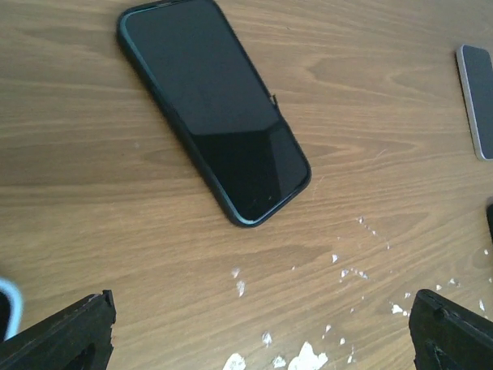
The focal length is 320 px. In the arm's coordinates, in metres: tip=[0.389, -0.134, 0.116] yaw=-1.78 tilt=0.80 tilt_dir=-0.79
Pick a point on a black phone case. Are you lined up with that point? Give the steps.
Black phone case: at (168, 111)
Spot straight below the gripper: (171, 288)
Gap right in the image ≈ -0.010 m
Gap up in the image ≈ 0.103 m
Image right, in the arm's axes = (cos(yaw), sin(yaw)) = (cos(-1.78), sin(-1.78)) = (-0.208, -0.978)
Image up, in the arm's axes = (-sin(yaw), cos(yaw)) = (0.978, -0.208)
Move = gap right × image right + gap up × image up = -0.010 × (-0.208, -0.978) + 0.103 × (0.978, -0.208) = (0.103, -0.012) m
Target = tip + move = (0.389, -0.134) + (0.103, -0.012) = (0.492, -0.146) m
Length of the move = √(0.103² + (-0.012)²) = 0.104 m
Lined up (within 0.02 m)? 0.104 ≥ 0.02, so no
